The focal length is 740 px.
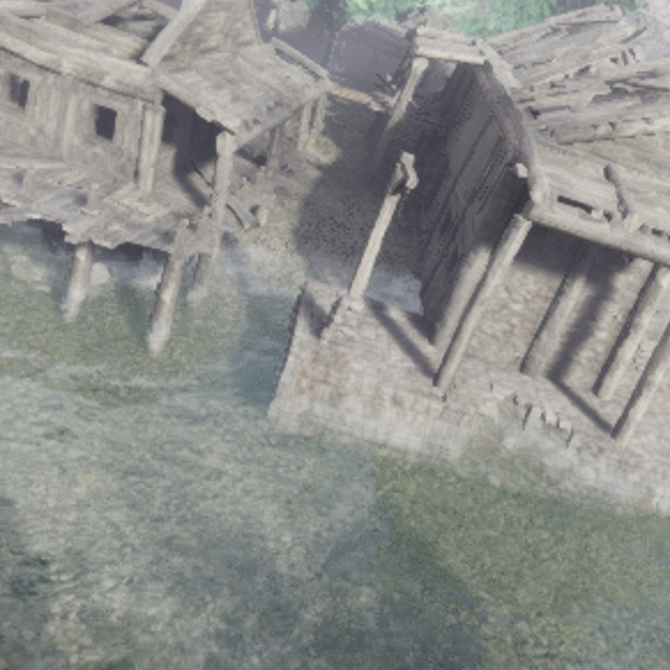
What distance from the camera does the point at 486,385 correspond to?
59.8 feet

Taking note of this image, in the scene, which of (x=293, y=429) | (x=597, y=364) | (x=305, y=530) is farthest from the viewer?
(x=597, y=364)

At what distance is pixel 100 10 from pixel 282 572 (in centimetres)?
1552

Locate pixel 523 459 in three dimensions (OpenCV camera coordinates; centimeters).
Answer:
(460, 289, 1796)

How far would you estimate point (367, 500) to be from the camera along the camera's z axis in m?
15.7

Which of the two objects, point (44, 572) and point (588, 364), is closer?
point (44, 572)

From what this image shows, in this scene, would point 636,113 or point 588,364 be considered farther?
point 588,364

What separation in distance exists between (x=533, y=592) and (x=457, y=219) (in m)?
9.80

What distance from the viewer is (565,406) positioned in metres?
18.6

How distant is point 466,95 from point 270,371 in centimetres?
1307

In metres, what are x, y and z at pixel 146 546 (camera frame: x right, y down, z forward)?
(-3.04, 3.38, 13.35)

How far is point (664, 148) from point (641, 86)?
7.02 feet

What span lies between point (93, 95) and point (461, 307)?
10615 mm

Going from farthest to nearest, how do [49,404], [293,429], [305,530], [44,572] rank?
[293,429] > [49,404] > [305,530] > [44,572]

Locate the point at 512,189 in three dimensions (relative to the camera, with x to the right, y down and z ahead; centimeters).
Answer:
(428, -349, 1699)

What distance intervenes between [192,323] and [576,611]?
11.0m

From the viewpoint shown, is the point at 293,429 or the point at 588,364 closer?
the point at 293,429

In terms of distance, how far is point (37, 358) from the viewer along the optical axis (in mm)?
16754

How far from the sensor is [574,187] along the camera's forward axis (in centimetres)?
1559

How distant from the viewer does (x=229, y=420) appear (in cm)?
1671

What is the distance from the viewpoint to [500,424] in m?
18.5

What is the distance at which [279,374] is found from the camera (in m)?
17.4

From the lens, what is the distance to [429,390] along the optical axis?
1715 centimetres
